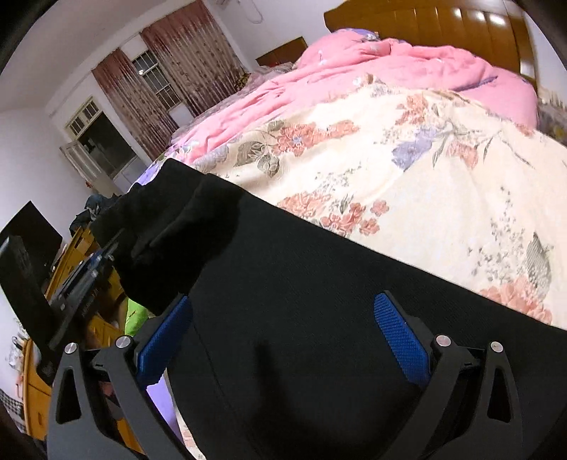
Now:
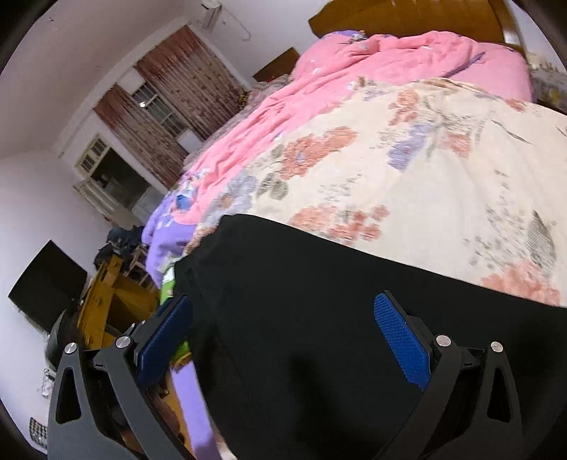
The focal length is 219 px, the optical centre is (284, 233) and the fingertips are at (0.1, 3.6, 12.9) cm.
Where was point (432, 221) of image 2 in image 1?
[435, 224]
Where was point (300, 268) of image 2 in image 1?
[288, 254]
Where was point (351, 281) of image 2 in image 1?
[344, 276]
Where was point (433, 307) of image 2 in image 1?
[433, 313]
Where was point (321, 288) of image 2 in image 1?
[310, 279]
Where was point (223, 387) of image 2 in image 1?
[192, 374]
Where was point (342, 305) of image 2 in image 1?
[333, 301]
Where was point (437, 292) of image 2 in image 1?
[437, 296]
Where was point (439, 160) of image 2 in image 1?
[446, 166]
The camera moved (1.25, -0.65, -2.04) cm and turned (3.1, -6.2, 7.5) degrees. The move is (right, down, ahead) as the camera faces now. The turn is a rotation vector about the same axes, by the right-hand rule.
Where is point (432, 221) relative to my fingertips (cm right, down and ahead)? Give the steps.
Same point in image 1: (435, 224)
Lens distortion: large, but it mostly cancels out here
Corrected for the turn = (435, 224) rotated by (-3.1, 6.2, -7.5) degrees = (470, 213)
Parallax in x = 470 - 432 = 38 px
Pixels from centre = 470 - 284 = 186 px
Depth = (focal length * move right - pixels from centre * move ahead) / parallax = (219 * 1.25 - 186 * (-2.04)) / 38 = (273.75 - (-379.44)) / 38 = 653.19 / 38 = 17.2 cm
Right of the camera ~ 13.9 cm
Down from the camera ~ -1.1 cm
Offset = (right, down, depth) - fingertips = (13.9, -1.1, 17.2) - (0.1, 3.6, 12.9) = (13.8, -4.7, 4.3) cm
Between the fingers? no
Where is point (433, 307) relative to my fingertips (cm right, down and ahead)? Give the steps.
Same point in image 1: (433, 313)
Lens distortion: too large to triangulate
Depth by eye ~ 11.4 cm
Right of the camera ~ 9.8 cm
Down from the camera ~ 4.9 cm
Offset = (right, down, depth) - fingertips = (9.8, 4.9, 11.4) - (0.1, 3.6, 12.9) = (9.7, 1.3, -1.5) cm
Between the fingers? no
